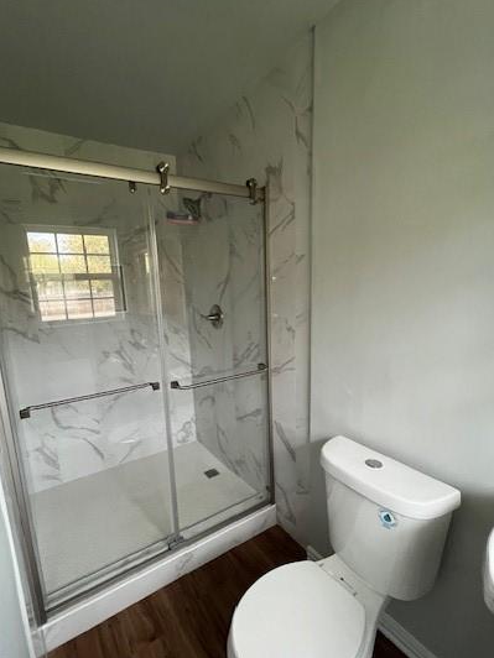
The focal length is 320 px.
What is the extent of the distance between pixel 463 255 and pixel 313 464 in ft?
3.68

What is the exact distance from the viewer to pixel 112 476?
229cm

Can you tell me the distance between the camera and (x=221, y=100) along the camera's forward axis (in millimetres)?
1769

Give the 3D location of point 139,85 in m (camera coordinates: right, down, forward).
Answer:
(-0.53, -1.18, 1.60)

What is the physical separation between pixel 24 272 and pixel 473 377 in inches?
92.9

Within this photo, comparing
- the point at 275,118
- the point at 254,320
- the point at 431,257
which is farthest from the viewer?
the point at 254,320

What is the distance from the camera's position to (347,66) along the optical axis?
4.00ft

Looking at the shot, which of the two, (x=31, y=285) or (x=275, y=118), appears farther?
(x=31, y=285)

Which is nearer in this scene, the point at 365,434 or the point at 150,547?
the point at 365,434

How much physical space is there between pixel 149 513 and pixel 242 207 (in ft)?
6.30

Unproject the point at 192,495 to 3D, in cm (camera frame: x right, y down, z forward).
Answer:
(-36, 110, 204)

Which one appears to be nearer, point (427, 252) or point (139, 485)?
point (427, 252)

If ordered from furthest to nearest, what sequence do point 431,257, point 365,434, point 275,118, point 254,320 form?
point 254,320
point 275,118
point 365,434
point 431,257

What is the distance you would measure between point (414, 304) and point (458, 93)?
1.95 feet

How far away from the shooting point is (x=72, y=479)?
2.24 meters

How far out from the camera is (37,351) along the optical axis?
2.07 meters

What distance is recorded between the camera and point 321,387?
1454 millimetres

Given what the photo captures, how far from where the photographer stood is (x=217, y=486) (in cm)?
211

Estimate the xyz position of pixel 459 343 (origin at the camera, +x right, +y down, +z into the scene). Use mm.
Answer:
(642, 47, 988)

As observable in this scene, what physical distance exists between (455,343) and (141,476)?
7.17ft

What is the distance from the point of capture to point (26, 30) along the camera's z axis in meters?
1.22

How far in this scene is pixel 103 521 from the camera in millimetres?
1842

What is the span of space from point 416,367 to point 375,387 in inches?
7.2
